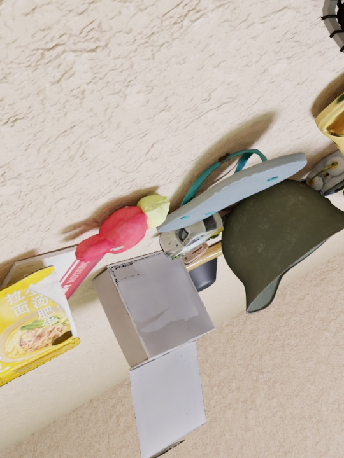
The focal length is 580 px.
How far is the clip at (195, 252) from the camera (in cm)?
110.5
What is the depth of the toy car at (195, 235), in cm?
90.1
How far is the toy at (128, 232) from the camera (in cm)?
72.3
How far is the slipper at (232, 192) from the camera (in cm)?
77.4
